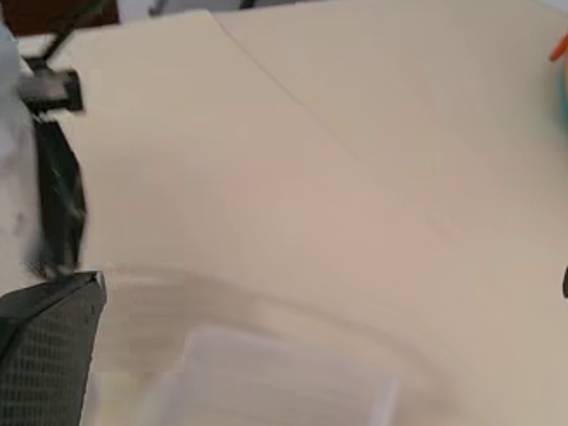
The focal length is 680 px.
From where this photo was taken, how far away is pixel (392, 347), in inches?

Approximately 13.7 inches.

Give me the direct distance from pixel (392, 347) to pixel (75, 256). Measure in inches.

Approximately 7.4 inches.

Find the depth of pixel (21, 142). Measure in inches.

Approximately 6.9 inches.

